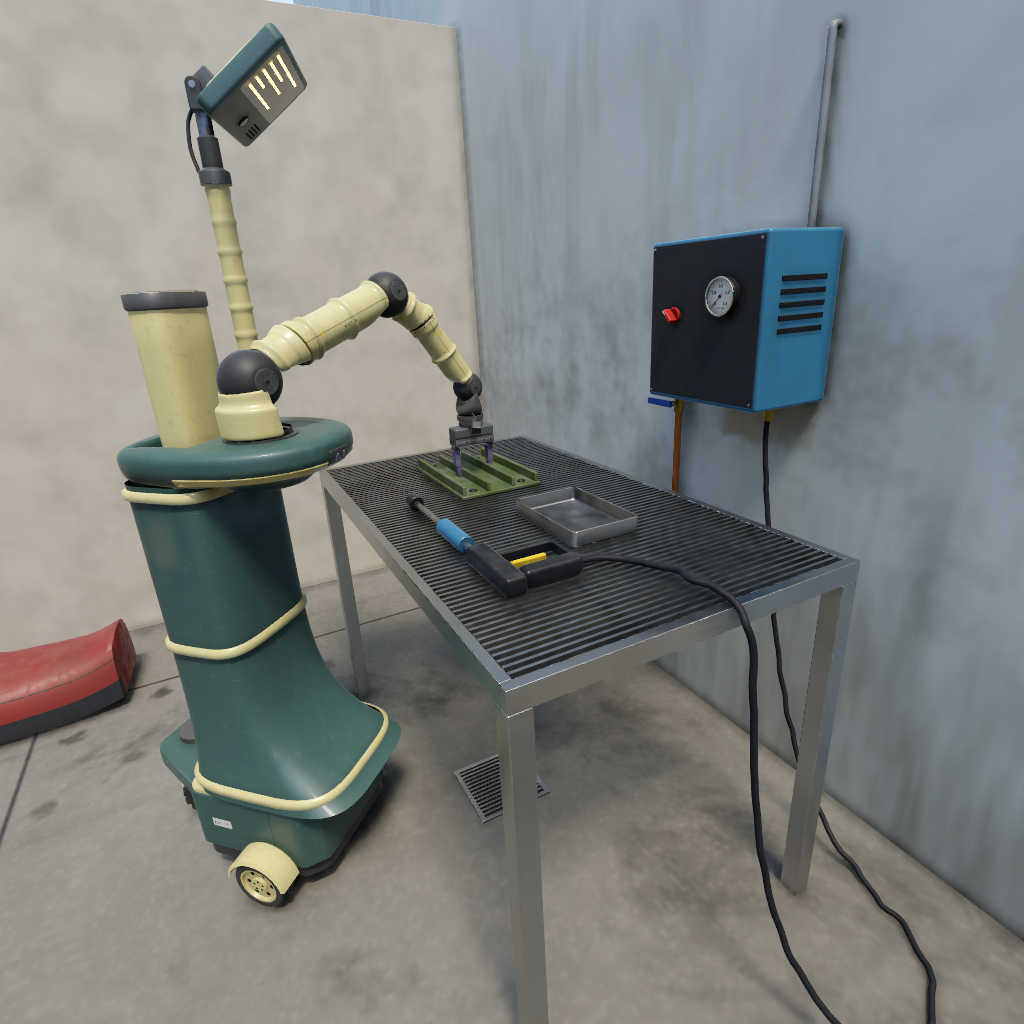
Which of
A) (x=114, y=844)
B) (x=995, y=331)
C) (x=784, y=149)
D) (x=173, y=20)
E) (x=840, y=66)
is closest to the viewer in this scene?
(x=995, y=331)

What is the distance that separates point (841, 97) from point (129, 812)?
2.390m

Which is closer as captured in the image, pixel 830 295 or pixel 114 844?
pixel 830 295

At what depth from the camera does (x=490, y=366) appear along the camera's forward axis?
2.831 m

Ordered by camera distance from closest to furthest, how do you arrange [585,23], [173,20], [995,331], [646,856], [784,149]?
[995,331], [784,149], [646,856], [585,23], [173,20]

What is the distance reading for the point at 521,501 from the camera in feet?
4.433

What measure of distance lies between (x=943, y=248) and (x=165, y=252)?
241.7 centimetres

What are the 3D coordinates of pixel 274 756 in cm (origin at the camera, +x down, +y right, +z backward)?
(52.9, -51.4, -129.6)

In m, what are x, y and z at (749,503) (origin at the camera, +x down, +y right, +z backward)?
(-0.023, 0.633, -1.598)

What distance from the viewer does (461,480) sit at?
5.206 ft

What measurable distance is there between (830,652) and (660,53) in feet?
5.019

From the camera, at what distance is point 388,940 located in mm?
1268

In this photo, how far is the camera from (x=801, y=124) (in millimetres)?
1261

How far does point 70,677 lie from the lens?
77.82 inches

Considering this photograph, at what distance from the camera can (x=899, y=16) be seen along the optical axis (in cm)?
106.4

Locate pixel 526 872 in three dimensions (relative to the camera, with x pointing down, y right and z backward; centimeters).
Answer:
(52.6, 2.1, -87.4)

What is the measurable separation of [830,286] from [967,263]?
24.2 cm

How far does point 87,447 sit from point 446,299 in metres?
1.585

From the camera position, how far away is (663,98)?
62.04 inches

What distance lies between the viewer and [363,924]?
1303 millimetres

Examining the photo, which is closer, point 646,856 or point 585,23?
point 646,856

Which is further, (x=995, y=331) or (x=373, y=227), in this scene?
(x=373, y=227)

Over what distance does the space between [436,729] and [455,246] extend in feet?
6.775
